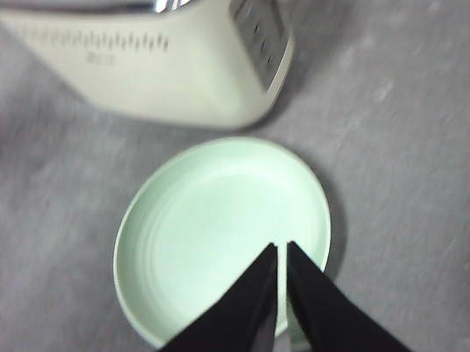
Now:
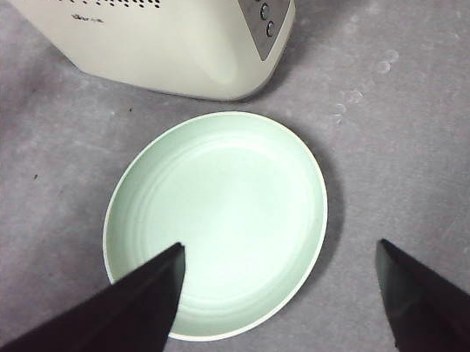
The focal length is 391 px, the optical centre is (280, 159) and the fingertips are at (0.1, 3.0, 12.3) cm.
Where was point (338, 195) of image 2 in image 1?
[341, 215]
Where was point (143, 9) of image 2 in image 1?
[152, 50]
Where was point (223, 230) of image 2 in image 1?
[229, 253]
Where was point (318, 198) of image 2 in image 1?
[321, 219]
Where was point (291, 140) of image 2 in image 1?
[293, 165]
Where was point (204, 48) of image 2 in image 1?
[210, 83]
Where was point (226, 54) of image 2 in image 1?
[230, 87]
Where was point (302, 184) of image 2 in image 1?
[305, 206]
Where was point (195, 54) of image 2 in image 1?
[201, 88]
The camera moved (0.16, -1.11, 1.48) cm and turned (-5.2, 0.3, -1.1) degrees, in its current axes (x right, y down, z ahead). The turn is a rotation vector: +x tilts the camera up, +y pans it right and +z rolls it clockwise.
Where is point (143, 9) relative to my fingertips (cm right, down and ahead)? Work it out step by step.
Same point in image 1: (152, 50)
Lens distortion: small
Without the rotation = (152, 50) rotated by (5.2, -0.3, 1.1) degrees = (148, 8)
Shift in x = 148 - 143 = 5 px, too small to triangulate
Depth by eye ≈ 29.2 cm
Right of the camera = (x - centre x) · depth / focal length = (143 - 280) · 29.2 / 391 = -10.2 cm
Down from the camera = (y - centre y) · depth / focal length = (9 - 159) · 29.2 / 391 = -11.2 cm
Offset = (right, down, depth) - fingertips = (-10.2, -11.2, 29.2) - (0.1, 3.0, 12.3) = (-10.3, -14.2, 16.9) cm
If I closed now, would that point be between the fingertips? no
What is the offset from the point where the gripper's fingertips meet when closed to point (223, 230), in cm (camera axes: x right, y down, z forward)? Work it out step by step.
Same point in image 1: (229, 253)
Lens distortion: small
Without the rotation = (229, 253) rotated by (5.2, -0.3, 1.1) degrees = (226, 215)
Shift in y = 215 - 230 = -15 px
Pixels from centre = 215 - 159 = 56 px
Depth = (focal length · move down - pixels from centre · move ahead) / shift = (391 · (-1.11) - 56 · 1.48) / (-15) = (-434.01 - 82.88) / (-15) = -516.89 / (-15) = 34.5 cm
Right of the camera = (x - centre x) · depth / focal length = (223 - 280) · 34.5 / 391 = -5.0 cm
Down from the camera = (y - centre y) · depth / focal length = (230 - 159) · 34.5 / 391 = 6.3 cm
Offset = (right, down, depth) - fingertips = (-5.0, 6.3, 34.5) - (0.1, 3.0, 12.3) = (-5.1, 3.3, 22.2) cm
If I closed now, would that point be between the fingertips? no
